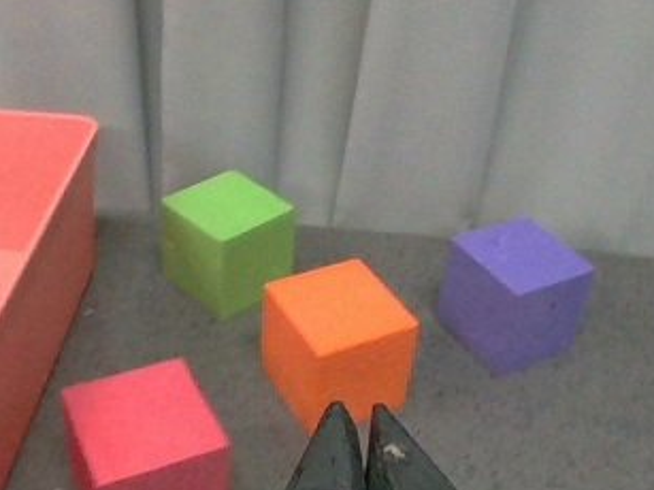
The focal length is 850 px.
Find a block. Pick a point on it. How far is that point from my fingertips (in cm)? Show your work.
Where the fingertips would meet: pixel (353, 433), depth ≈ 10.2 cm
Block: pixel (229, 229), depth ≈ 50.8 cm
Forward = object depth − fingertip depth = 50.8 − 10.2 = 40.6 cm
Right of the fingertips ≈ -3.3 cm
Down from the fingertips ≈ -4.8 cm
Distance = √(forward² + right² + down²) = √(40.6² + (-3.3)² + (-4.8)²) = 41.0 cm
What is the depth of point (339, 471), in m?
0.085
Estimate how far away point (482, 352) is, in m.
0.506
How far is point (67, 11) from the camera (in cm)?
54.9
